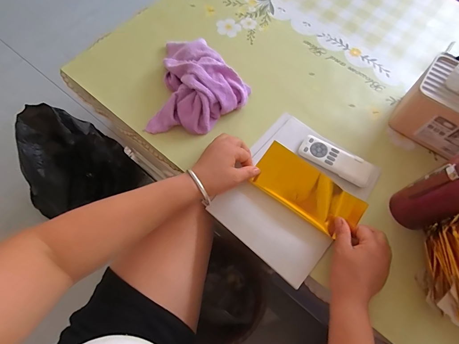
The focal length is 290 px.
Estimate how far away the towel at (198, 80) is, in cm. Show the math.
Opposite edges: (145, 130), (250, 87)
Real size across the view ≈ 21.4 cm
Size in the image = √((250 - 145)² + (130 - 87)²) = 113 px
Distance from the camera = focal length · real size / size in the image = 290 · 21.4 / 113 = 54.9 cm
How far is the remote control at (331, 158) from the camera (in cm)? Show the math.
Opposite edges: (302, 141), (370, 177)
Real size across the view ≈ 13.4 cm
Size in the image = √((370 - 302)² + (177 - 141)²) = 77 px
Distance from the camera = focal length · real size / size in the image = 290 · 13.4 / 77 = 50.5 cm
